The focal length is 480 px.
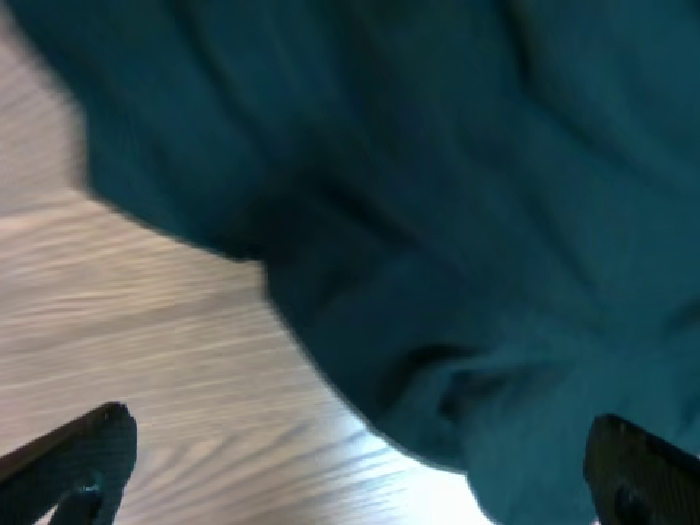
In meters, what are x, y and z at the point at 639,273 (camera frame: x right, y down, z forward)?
(0.142, 0.005, 0.226)

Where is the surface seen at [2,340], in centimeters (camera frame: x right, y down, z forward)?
(-20.2, 4.5, 27.9)

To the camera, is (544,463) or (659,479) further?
(544,463)

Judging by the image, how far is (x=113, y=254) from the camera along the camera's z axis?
25.1cm

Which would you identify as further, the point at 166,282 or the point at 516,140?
the point at 166,282

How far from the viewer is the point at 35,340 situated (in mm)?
276

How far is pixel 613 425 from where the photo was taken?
8.5 cm

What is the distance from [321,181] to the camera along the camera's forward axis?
22.5 centimetres

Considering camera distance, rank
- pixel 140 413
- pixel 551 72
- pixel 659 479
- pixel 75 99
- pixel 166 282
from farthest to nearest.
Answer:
1. pixel 140 413
2. pixel 166 282
3. pixel 75 99
4. pixel 551 72
5. pixel 659 479

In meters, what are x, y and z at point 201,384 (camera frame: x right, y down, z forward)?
(-0.086, 0.071, 0.277)

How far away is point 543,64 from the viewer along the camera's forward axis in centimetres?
19.7

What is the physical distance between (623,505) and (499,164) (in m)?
0.160

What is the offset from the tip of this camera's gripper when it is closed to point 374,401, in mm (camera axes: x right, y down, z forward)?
(12, 44, 171)

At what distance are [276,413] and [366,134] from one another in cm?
16.8

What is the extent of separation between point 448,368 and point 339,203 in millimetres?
107

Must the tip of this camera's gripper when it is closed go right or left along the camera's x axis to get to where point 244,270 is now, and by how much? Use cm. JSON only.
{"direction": "left", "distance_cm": 5.6}

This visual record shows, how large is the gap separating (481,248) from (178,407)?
199 mm

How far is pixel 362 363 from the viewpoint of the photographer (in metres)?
0.257

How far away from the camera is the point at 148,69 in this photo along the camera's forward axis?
0.214m

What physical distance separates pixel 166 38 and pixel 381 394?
0.205 meters

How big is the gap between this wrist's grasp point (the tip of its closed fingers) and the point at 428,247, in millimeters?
147

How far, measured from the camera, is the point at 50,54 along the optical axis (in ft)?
0.708

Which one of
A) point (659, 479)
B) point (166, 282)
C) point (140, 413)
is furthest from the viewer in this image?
point (140, 413)

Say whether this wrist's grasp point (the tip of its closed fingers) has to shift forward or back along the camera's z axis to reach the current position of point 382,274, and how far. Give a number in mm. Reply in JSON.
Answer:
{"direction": "forward", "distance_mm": 143}

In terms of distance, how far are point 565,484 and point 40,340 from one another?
0.318 m

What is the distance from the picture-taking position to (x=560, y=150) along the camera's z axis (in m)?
0.209

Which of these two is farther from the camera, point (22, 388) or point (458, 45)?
point (22, 388)
